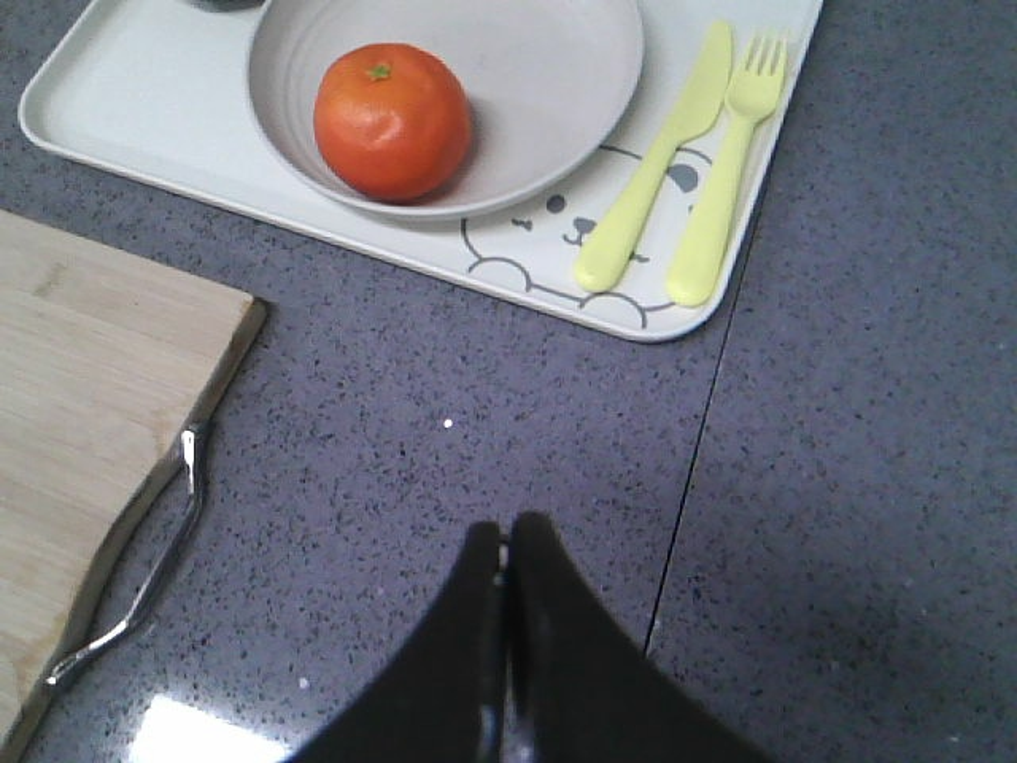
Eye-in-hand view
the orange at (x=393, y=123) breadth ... 7.1 centimetres
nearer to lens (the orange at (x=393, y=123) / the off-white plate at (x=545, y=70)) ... The orange
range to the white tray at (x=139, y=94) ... 42.8 centimetres
